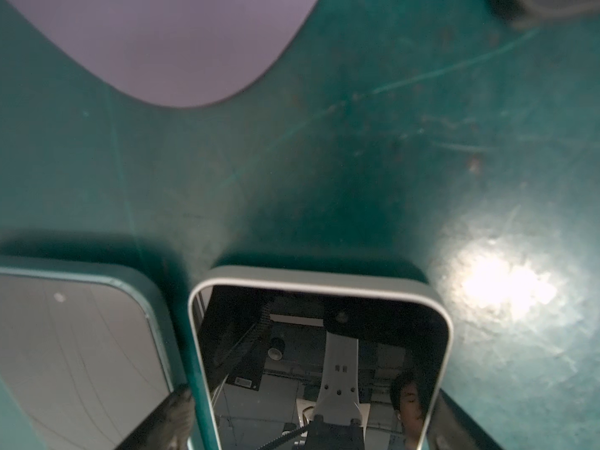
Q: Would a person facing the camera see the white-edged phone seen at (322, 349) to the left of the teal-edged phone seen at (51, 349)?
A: yes
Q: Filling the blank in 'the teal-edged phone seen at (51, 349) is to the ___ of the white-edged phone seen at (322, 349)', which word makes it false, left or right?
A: right
